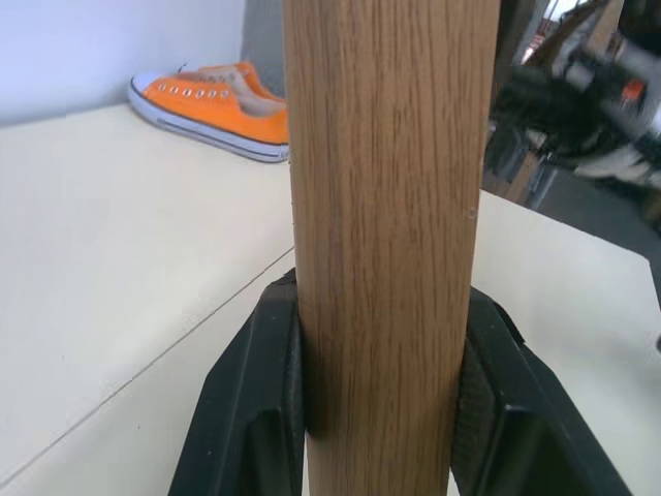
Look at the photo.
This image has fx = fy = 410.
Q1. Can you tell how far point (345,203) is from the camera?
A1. 62 mm

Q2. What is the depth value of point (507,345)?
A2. 67 mm

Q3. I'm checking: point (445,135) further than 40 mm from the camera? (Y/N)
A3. Y

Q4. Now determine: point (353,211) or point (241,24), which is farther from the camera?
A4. point (241,24)

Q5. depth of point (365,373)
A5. 68 mm

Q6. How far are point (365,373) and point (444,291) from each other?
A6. 19 mm

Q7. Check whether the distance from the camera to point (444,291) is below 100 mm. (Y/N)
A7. Y

